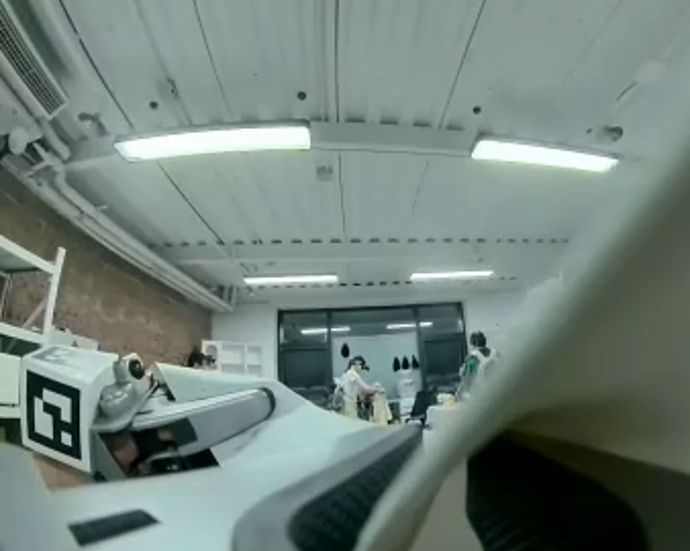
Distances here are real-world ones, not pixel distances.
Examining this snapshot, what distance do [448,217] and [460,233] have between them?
19.67 inches

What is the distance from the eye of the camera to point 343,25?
1398 mm

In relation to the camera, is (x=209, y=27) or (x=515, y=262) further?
(x=515, y=262)

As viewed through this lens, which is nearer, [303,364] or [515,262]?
[515,262]

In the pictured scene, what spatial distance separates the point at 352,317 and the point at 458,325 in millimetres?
1750

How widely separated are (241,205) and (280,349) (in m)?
2.712

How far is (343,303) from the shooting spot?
507.0 centimetres

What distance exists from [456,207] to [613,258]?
330.2 cm

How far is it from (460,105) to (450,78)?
0.238 m

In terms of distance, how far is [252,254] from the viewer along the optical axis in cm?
400.2

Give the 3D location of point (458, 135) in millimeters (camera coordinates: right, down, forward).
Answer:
(780, -1040, 2022)

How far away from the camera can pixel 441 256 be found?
13.194 feet

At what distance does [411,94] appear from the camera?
179.2 centimetres

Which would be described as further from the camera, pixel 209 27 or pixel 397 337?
pixel 397 337

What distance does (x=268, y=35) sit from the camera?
147.4 cm

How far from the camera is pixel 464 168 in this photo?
2.446m

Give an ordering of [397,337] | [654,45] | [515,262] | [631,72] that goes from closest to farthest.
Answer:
[654,45] < [631,72] < [515,262] < [397,337]

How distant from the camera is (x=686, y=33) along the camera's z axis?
0.787m

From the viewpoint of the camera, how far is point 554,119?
1770 millimetres

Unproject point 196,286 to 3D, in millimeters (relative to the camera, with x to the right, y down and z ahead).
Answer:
(-2052, 153, 4335)

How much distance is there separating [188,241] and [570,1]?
171.15 inches

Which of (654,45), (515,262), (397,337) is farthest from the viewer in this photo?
(397,337)

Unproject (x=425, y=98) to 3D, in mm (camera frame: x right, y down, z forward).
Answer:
(469, -1166, 1806)
